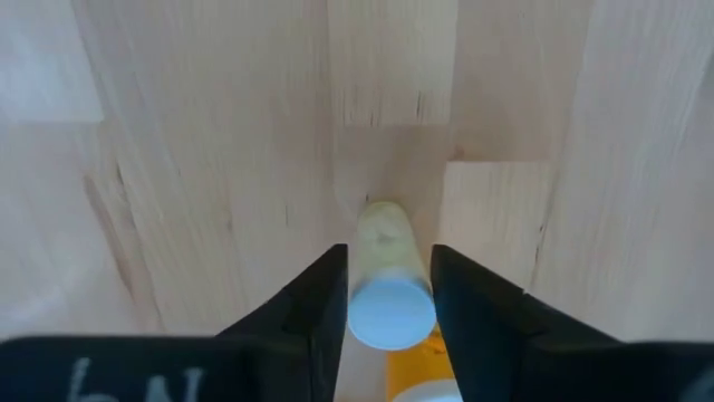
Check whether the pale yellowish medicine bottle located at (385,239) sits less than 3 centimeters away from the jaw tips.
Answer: yes
